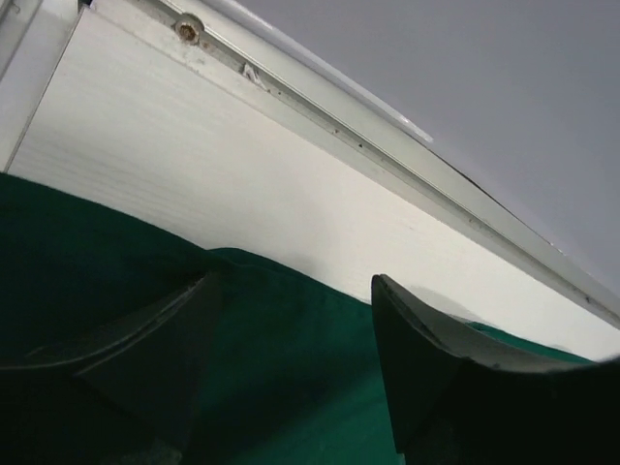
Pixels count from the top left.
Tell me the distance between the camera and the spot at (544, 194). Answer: The distance between the camera and the spot at (544, 194) comes out to 262 millimeters.
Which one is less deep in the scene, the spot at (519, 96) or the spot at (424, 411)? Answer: Of the spot at (519, 96) and the spot at (424, 411), the shallower in depth is the spot at (424, 411).
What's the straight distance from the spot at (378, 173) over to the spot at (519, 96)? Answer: The estimated distance from the spot at (519, 96) to the spot at (378, 173) is 81 millimeters.
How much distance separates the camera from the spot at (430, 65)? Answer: The spot at (430, 65) sits 182 millimeters from the camera.
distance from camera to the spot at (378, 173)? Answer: From where the picture was taken, the spot at (378, 173) is about 223 millimeters away.
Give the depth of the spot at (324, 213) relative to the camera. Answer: Relative to the camera, the spot at (324, 213) sits at a depth of 182 millimeters.
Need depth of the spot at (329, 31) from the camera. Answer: The distance between the lens and the spot at (329, 31) is 175 millimeters.
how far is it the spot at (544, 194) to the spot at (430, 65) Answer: Going straight from the spot at (544, 194) to the spot at (430, 65) covers 143 millimeters.
